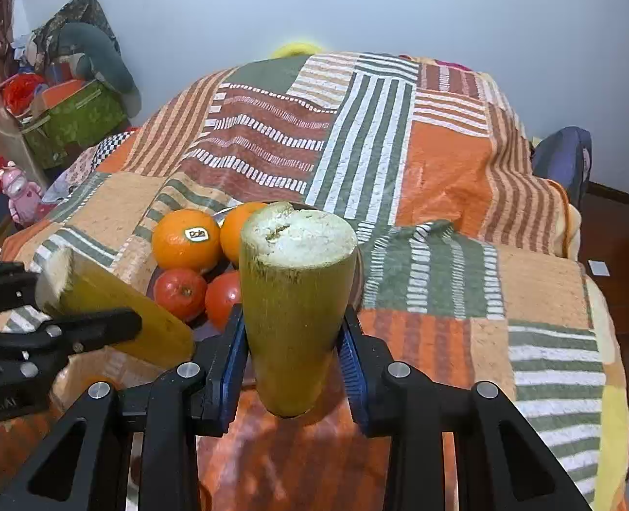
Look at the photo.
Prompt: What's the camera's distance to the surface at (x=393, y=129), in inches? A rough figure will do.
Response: The camera is 14 in from the surface at (x=393, y=129).

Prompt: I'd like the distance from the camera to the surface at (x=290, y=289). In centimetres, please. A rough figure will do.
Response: 7 cm, roughly.

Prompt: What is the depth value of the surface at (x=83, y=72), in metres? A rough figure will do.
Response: Maybe 0.88 m.

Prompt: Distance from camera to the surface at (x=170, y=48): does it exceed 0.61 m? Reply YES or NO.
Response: YES

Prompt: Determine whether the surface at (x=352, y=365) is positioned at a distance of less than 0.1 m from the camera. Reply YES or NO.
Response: YES

